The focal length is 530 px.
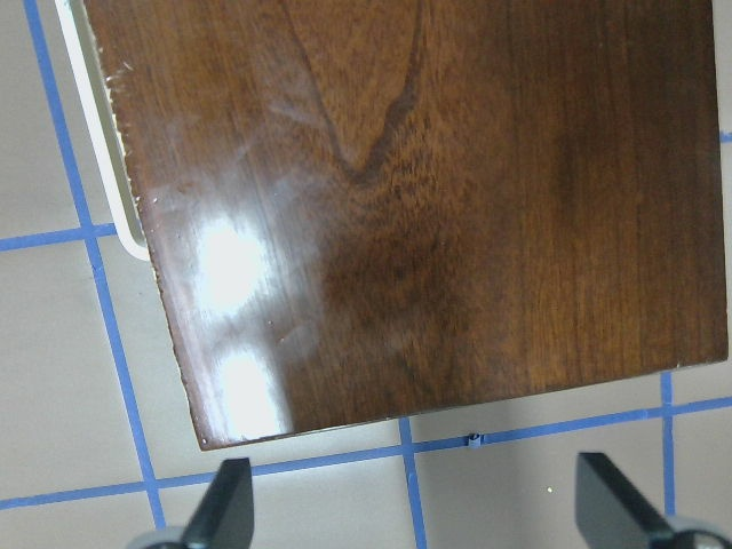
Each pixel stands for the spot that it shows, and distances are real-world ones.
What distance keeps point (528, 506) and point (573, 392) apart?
0.12m

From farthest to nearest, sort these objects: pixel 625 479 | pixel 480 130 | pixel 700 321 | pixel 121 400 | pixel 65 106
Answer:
pixel 121 400 > pixel 65 106 > pixel 700 321 > pixel 480 130 > pixel 625 479

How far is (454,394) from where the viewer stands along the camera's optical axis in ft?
0.84

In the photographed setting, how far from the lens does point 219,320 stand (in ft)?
0.80

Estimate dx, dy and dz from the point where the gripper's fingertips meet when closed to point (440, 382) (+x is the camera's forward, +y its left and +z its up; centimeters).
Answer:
(9.4, -2.2, 0.7)

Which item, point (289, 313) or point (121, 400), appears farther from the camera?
point (121, 400)

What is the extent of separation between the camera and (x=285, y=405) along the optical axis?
0.25m

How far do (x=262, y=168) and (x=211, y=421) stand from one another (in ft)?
0.40

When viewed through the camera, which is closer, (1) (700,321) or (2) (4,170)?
(1) (700,321)

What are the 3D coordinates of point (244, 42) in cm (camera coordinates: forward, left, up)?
(22.1, 5.2, 9.8)

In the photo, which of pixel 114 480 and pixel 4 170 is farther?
pixel 114 480

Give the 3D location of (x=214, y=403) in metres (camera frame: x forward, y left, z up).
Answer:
(0.252, 0.073, -0.060)

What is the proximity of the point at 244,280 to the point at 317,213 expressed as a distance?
46 millimetres

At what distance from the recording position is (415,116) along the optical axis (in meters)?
0.23

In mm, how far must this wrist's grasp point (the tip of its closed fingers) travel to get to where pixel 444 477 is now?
363

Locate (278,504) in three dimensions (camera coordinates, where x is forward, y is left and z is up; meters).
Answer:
(0.498, 0.085, -0.215)

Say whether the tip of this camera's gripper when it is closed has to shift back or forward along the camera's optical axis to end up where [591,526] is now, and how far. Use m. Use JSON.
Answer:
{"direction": "back", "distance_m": 0.025}

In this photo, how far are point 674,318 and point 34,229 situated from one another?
47.2 cm

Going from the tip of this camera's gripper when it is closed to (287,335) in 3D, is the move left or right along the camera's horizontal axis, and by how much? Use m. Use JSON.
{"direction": "left", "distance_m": 0.050}

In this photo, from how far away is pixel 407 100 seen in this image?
227 mm

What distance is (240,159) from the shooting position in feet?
0.76

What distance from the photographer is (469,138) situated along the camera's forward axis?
0.23 meters

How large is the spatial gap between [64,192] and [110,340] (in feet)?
0.43

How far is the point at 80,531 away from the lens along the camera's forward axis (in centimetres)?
50.3

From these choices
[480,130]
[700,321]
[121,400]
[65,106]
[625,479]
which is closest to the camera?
[625,479]

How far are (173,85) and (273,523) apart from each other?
1.379 feet

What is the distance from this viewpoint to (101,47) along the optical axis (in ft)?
0.72
